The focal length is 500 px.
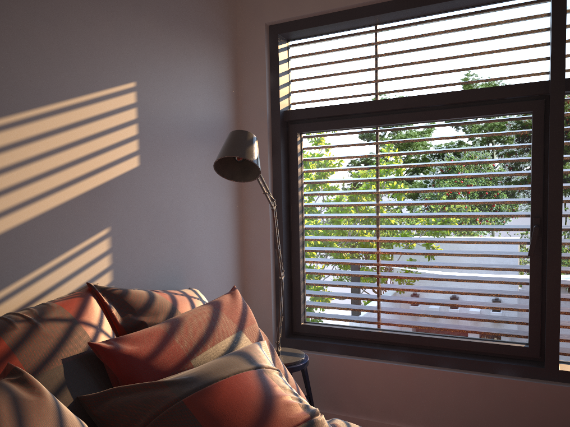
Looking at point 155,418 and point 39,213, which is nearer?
point 155,418

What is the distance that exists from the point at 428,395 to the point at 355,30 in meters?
2.07

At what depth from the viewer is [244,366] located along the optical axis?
4.88ft

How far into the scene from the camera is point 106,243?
2.09 m

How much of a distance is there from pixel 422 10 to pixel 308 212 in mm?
1261

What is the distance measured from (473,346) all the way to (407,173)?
100 centimetres

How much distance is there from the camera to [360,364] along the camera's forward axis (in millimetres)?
2755

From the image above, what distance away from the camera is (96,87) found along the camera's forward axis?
2.06 m

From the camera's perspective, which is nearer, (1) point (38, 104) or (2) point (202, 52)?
(1) point (38, 104)

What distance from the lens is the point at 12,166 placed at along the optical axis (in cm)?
172

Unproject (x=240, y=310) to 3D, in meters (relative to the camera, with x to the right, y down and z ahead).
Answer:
(-0.17, 0.38, 1.95)

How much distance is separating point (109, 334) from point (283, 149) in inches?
65.6

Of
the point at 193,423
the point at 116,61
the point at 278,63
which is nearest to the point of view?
the point at 193,423

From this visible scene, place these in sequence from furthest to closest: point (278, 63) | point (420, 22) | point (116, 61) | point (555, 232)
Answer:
point (278, 63), point (420, 22), point (555, 232), point (116, 61)

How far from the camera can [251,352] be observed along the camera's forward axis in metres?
1.61

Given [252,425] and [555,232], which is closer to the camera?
[252,425]

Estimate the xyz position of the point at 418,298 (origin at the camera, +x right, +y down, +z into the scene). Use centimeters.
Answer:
(75, 48, 277)

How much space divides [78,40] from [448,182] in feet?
6.23

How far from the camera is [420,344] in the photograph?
8.96ft

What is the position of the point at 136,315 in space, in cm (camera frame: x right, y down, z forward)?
(-55, 38, 182)

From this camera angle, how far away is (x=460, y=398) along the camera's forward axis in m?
2.52

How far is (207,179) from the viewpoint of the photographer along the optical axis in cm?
274

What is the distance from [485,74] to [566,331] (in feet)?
4.46
